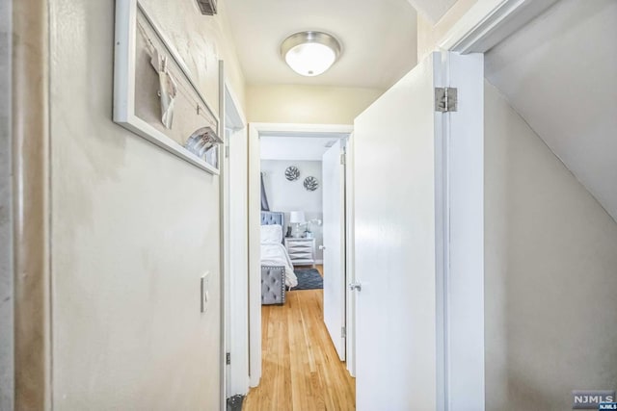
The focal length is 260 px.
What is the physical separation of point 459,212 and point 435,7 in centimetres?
82

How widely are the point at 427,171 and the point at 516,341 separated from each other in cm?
85

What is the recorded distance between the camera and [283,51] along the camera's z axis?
166 cm

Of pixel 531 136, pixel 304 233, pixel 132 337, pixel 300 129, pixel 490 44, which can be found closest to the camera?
pixel 132 337

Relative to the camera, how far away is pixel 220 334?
3.76 ft

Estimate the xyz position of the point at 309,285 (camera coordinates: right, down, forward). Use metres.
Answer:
(0.03, 1.39, 4.59)

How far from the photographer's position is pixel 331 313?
279 cm

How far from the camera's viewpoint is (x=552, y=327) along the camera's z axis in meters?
1.15

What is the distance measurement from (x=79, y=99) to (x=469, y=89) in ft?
3.68

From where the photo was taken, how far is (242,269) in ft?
6.39

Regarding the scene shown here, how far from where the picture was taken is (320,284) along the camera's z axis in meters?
4.62

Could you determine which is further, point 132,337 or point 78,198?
point 132,337

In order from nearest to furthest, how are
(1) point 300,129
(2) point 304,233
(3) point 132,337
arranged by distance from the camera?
(3) point 132,337
(1) point 300,129
(2) point 304,233

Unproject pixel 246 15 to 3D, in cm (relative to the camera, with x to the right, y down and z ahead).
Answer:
(-33, -101, 141)

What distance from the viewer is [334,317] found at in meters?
2.64

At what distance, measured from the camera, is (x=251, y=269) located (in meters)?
2.05

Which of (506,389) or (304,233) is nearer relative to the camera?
(506,389)

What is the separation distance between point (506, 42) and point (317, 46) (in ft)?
3.23

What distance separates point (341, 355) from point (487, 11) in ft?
8.28

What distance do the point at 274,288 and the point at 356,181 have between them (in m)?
2.47

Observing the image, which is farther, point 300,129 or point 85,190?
point 300,129

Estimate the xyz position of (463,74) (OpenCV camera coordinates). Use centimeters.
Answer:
(57, -48, 97)

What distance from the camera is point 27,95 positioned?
0.91ft
